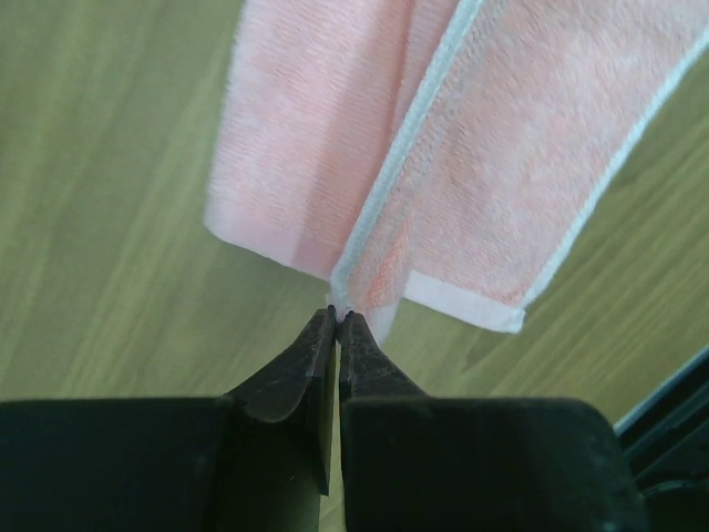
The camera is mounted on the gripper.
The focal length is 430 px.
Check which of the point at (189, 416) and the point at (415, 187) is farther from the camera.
The point at (415, 187)
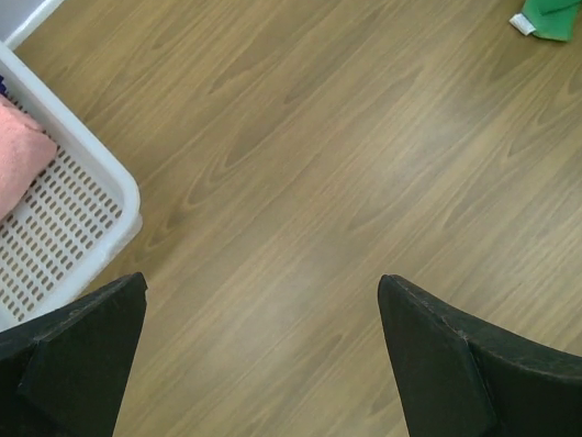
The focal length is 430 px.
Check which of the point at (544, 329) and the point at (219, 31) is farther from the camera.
The point at (219, 31)
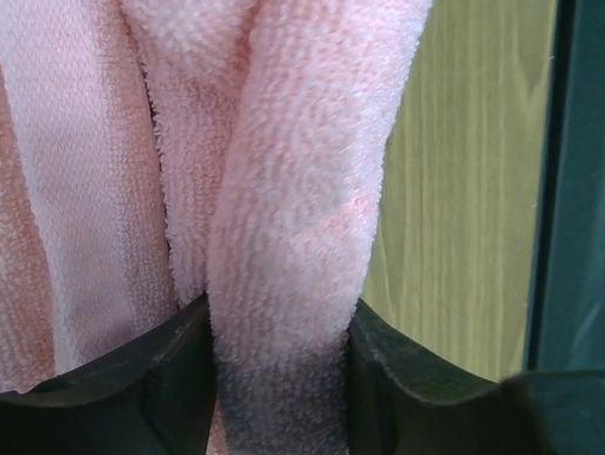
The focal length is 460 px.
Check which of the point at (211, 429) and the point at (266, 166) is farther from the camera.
The point at (211, 429)
